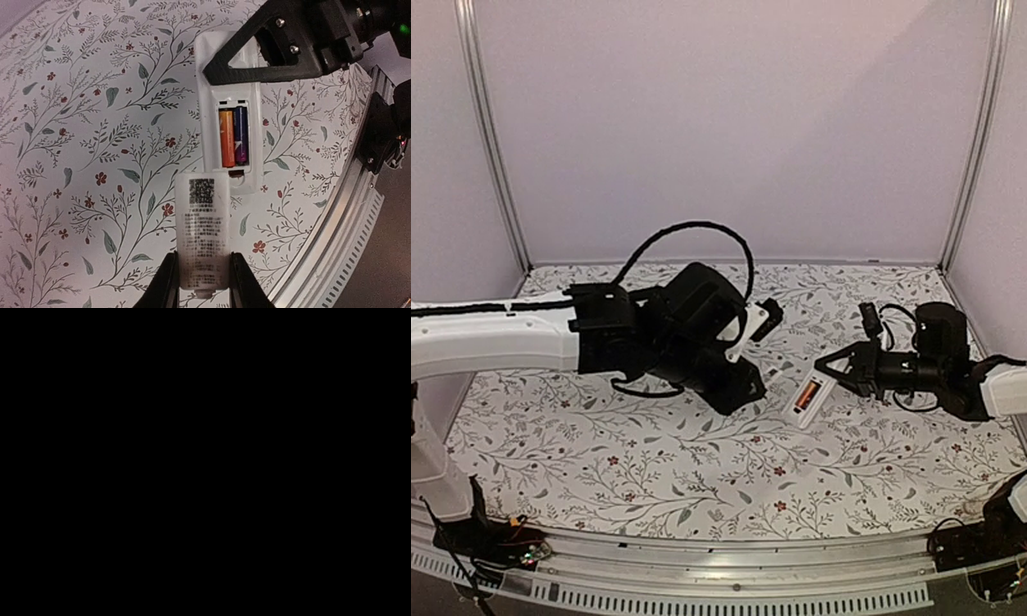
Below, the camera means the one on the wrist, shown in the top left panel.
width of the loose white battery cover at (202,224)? Maybe 2.3 cm.
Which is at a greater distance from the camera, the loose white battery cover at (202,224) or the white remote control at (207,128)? The white remote control is further.
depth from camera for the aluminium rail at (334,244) It's about 28.4 cm away.
